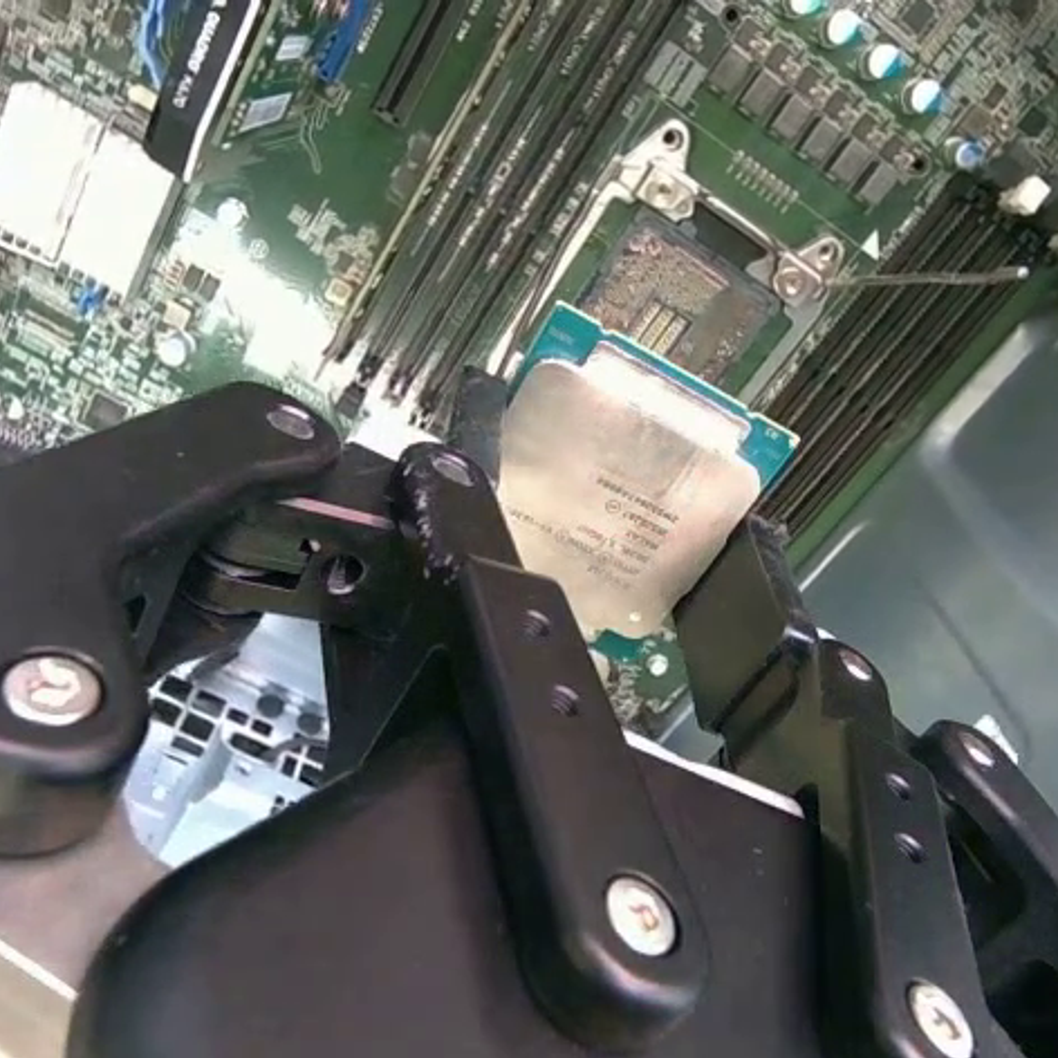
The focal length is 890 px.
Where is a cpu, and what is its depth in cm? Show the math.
Position in the image: (630, 505)
Edge pixels: (505, 422), (718, 551)
Size in the image = √((718 − 505)² + (551 − 422)²) = 249 px
Physical size ≈ 4.1 cm
Depth = focal length × physical size / size in the image = 890 × 4.1 / 249 = 14.7 cm
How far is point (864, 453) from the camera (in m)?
0.286
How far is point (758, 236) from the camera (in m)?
0.254
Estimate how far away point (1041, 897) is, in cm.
9.6
